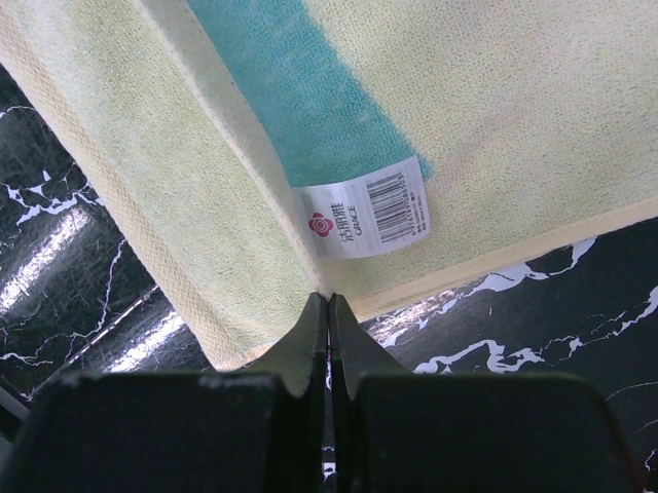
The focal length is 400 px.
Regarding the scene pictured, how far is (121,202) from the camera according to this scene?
6.77 inches

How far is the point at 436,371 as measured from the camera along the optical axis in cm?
18.6

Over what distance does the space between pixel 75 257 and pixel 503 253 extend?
0.192m

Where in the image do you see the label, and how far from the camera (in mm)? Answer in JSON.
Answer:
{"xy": [365, 216], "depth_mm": 150}

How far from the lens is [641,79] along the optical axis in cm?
12.9

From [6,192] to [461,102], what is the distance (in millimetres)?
200

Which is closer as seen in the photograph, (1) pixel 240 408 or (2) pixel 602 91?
(1) pixel 240 408

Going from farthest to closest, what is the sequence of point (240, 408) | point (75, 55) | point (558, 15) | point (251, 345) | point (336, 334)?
point (251, 345)
point (75, 55)
point (558, 15)
point (336, 334)
point (240, 408)

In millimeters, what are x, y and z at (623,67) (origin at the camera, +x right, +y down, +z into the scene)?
(94, -60, 129)

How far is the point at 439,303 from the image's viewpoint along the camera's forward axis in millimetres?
173

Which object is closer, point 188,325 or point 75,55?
point 75,55

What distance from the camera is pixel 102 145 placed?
0.534ft

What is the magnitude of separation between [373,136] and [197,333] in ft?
0.396

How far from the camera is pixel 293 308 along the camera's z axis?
6.99 inches

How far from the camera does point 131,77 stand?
5.91 inches

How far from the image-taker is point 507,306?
0.556ft

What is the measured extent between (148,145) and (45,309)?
114 mm

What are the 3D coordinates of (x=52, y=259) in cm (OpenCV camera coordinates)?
(-13.6, 0.4, 19.3)
